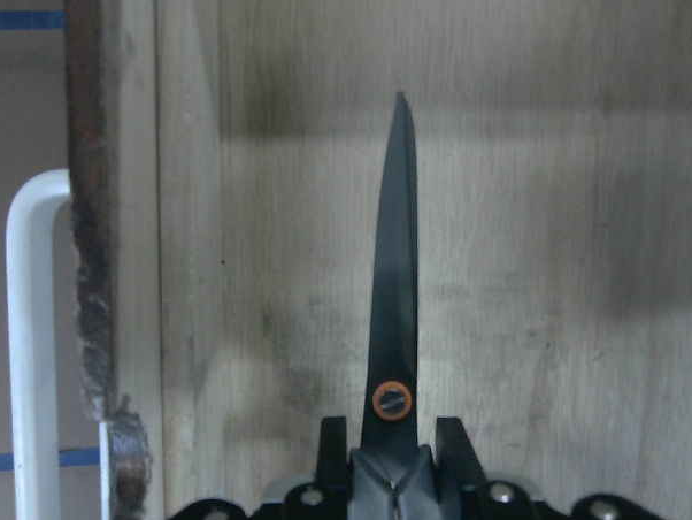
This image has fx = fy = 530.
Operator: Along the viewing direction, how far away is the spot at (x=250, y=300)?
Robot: It's 19.7 cm away.
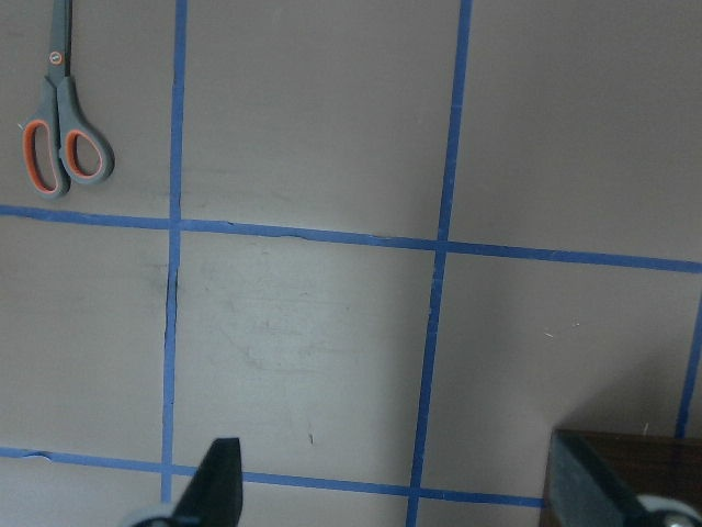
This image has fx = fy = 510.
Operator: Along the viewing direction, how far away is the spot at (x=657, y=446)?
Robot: It's 45.7 cm away.
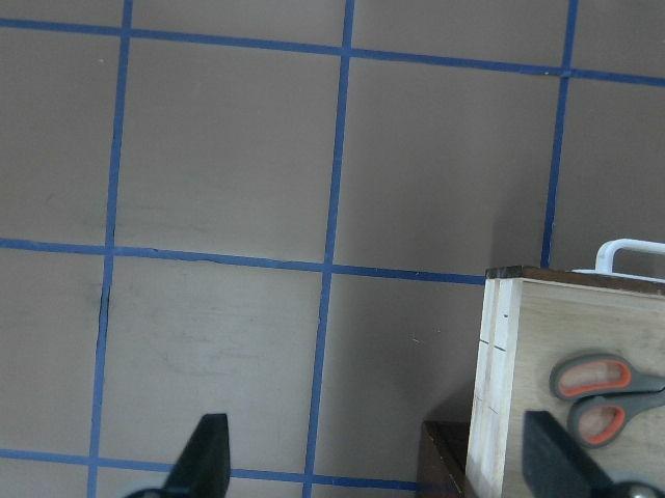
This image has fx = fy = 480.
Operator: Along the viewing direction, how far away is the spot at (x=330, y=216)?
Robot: It's 53.3 cm away.
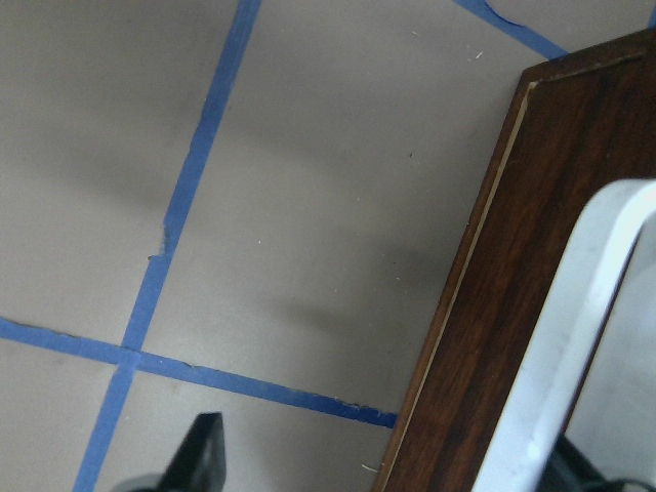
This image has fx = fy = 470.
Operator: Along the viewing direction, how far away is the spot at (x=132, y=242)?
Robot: It's 23.3 cm away.
